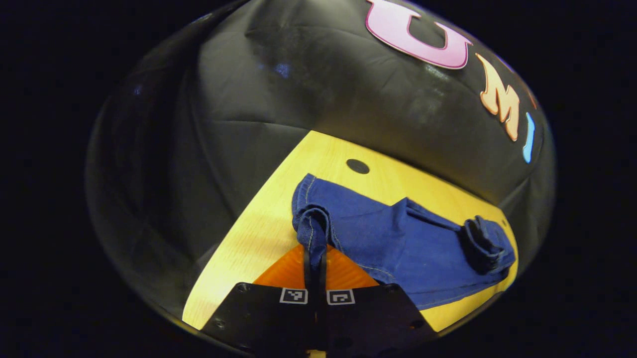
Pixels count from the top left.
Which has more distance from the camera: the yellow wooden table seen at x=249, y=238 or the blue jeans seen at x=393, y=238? the blue jeans
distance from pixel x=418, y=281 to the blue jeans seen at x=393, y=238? 7.8 cm
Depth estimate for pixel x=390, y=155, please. 42.1 cm
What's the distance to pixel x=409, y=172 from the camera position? 38.1 cm
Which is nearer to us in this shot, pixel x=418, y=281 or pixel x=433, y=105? pixel x=418, y=281
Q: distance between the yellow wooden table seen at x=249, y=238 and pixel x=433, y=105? 47.5 cm
